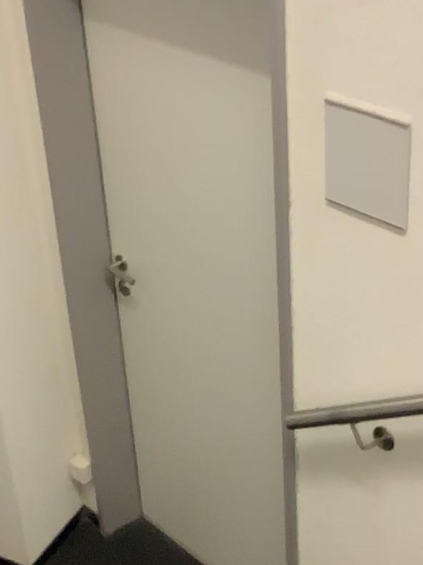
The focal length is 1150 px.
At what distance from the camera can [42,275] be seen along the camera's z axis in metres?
3.45

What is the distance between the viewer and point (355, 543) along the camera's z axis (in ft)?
8.98

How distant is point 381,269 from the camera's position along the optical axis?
233cm

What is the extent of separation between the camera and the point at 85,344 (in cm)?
359

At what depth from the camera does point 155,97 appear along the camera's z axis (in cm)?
297

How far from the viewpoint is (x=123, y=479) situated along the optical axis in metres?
3.82

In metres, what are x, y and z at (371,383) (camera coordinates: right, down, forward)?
(0.34, 0.22, 2.48)

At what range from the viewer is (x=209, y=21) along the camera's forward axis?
2.64 metres

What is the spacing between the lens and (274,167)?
2.62 metres

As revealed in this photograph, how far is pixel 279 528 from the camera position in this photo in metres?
3.22
